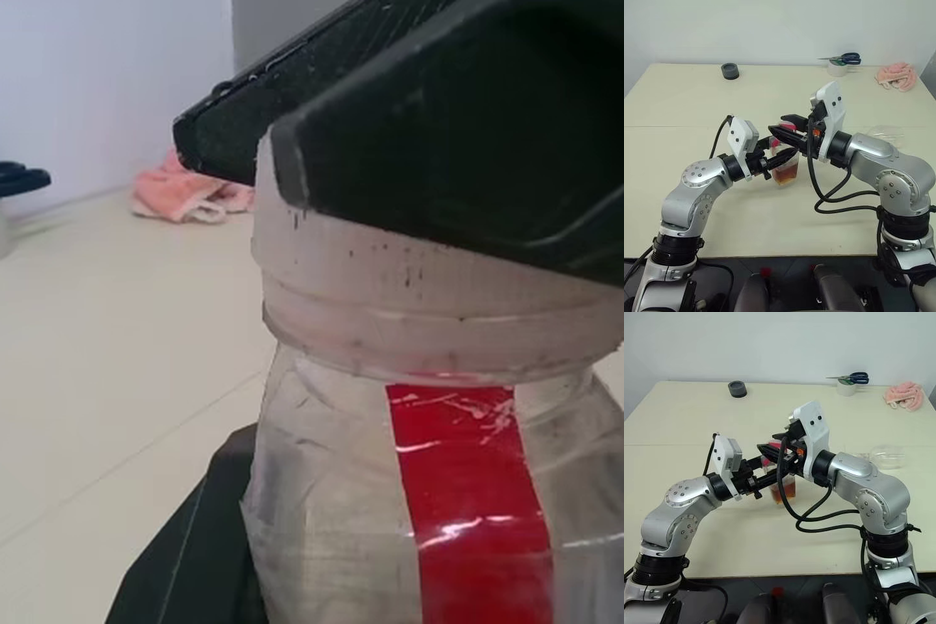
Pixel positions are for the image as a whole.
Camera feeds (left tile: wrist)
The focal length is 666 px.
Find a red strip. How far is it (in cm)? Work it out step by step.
Location: (478, 607)
Edge pixels: (422, 585), (551, 570)
Size in the image = √((551 − 422)² + (585 − 570)²) = 130 px
Physical size ≈ 1.1 cm
Depth = focal length × physical size / size in the image = 666 × 1.1 / 130 = 5.6 cm
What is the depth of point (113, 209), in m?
0.67
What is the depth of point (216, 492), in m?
0.07
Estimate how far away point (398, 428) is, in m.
0.06
